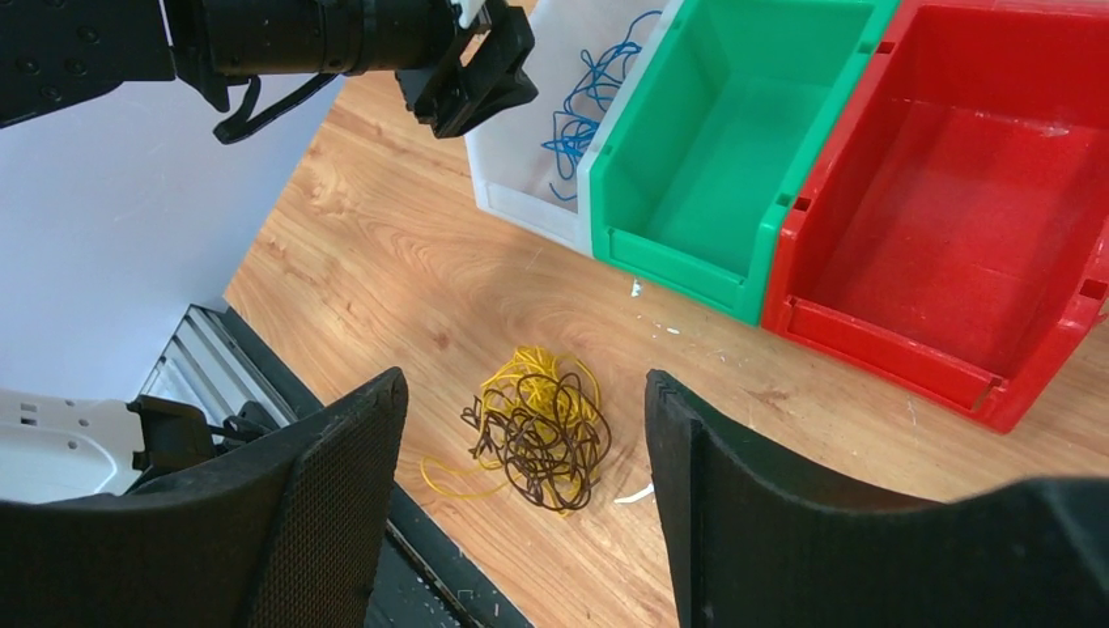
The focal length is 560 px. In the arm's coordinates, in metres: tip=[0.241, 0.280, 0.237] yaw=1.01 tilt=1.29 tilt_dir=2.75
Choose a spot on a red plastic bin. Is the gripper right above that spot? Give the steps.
Red plastic bin: pixel (940, 271)
Spot straight below the gripper: (724, 466)
Error right in the image ≈ 0.129 m
Error up in the image ≈ 0.096 m
Image right, in the arm's axes = (cos(yaw), sin(yaw)) = (cos(1.01), sin(1.01)) = (0.532, 0.847)
Image up, in the arm's axes = (-sin(yaw), cos(yaw)) = (-0.847, 0.532)
Move = error right × image right + error up × image up = 0.129 × (0.532, 0.847) + 0.096 × (-0.847, 0.532) = (-0.013, 0.160) m
Target = tip + move = (0.241, 0.280) + (-0.013, 0.160) = (0.228, 0.440) m
Length of the move = √((-0.013)² + 0.160²) = 0.161 m
Lined up (within 0.02 m)? 0.161 ≥ 0.02, so no
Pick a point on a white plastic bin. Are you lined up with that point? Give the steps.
White plastic bin: pixel (576, 25)
Spot straight below the gripper: (724, 466)
Error right in the image ≈ -0.064 m
Error up in the image ≈ 0.328 m
Image right, in the arm's axes = (cos(yaw), sin(yaw)) = (cos(1.01), sin(1.01)) = (0.532, 0.847)
Image up, in the arm's axes = (-sin(yaw), cos(yaw)) = (-0.847, 0.532)
Move = error right × image right + error up × image up = -0.064 × (0.532, 0.847) + 0.328 × (-0.847, 0.532) = (-0.312, 0.120) m
Target = tip + move = (0.241, 0.280) + (-0.312, 0.120) = (-0.071, 0.400) m
Length of the move = √((-0.312)² + 0.120²) = 0.334 m
Lined up (within 0.02 m)? 0.334 ≥ 0.02, so no
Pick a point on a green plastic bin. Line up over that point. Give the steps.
Green plastic bin: pixel (733, 105)
Spot straight below the gripper: (724, 466)
Error right in the image ≈ 0.035 m
Error up in the image ≈ 0.245 m
Image right, in the arm's axes = (cos(yaw), sin(yaw)) = (cos(1.01), sin(1.01)) = (0.532, 0.847)
Image up, in the arm's axes = (-sin(yaw), cos(yaw)) = (-0.847, 0.532)
Move = error right × image right + error up × image up = 0.035 × (0.532, 0.847) + 0.245 × (-0.847, 0.532) = (-0.189, 0.160) m
Target = tip + move = (0.241, 0.280) + (-0.189, 0.160) = (0.052, 0.440) m
Length of the move = √((-0.189)² + 0.160²) = 0.248 m
Already lined up (within 0.02 m)? 0.248 ≥ 0.02, so no
